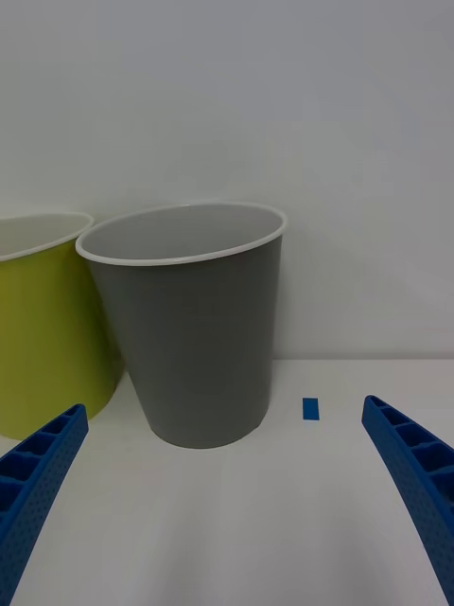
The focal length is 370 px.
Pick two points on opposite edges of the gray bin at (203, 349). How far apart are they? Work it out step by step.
Physical span ~ 28.5 cm
Edge pixels: (181, 205), (181, 446)
Span in pixels = 446 - 205 = 241 px
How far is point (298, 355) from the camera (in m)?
0.552
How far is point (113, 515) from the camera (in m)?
0.346
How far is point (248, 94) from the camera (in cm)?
40.6
